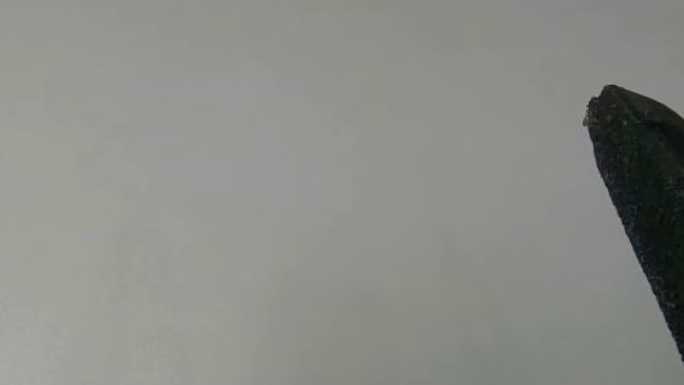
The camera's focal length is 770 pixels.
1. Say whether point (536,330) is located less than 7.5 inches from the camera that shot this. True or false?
False
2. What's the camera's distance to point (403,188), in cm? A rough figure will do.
~29 centimetres
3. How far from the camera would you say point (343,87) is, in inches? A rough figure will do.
~13 inches
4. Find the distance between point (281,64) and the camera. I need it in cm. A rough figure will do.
~33 centimetres
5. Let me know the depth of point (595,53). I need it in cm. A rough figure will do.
~37 centimetres
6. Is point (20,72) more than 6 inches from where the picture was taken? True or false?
True
